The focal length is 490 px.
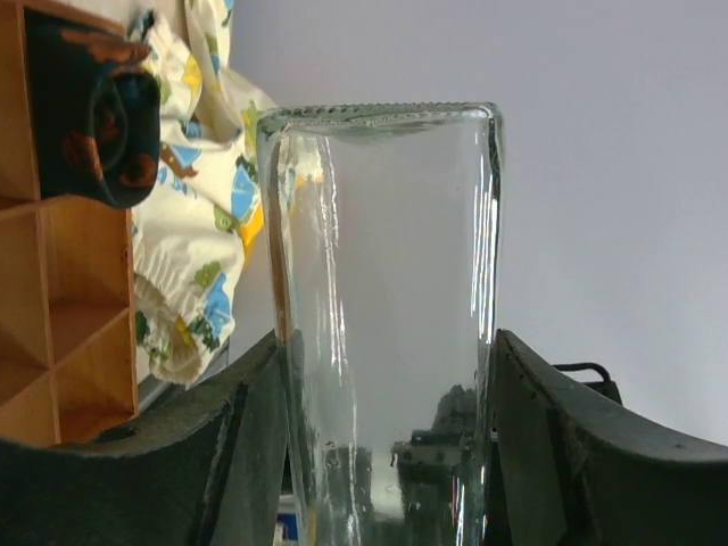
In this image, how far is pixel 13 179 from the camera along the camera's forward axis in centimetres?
22.4

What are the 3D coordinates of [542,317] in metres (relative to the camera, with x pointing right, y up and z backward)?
(0.287, -0.072, -0.776)

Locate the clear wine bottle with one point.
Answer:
(386,250)

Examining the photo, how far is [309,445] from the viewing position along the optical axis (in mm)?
123

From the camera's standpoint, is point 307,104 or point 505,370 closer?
point 505,370

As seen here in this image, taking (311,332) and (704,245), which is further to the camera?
(704,245)

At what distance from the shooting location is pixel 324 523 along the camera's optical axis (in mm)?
129

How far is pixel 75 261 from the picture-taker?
1.056 ft

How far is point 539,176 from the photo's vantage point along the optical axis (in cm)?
73.9

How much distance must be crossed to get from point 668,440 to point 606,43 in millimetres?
804

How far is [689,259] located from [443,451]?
0.809 metres

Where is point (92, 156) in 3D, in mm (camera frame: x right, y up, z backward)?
(-117, 51, -219)

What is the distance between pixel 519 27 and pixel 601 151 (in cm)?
22.2

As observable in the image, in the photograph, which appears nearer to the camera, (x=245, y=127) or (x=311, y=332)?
(x=311, y=332)

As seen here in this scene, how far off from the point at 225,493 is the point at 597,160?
785 millimetres

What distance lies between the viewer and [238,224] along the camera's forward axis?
522 mm

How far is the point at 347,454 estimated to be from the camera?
0.123 meters

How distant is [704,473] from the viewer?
0.043 metres
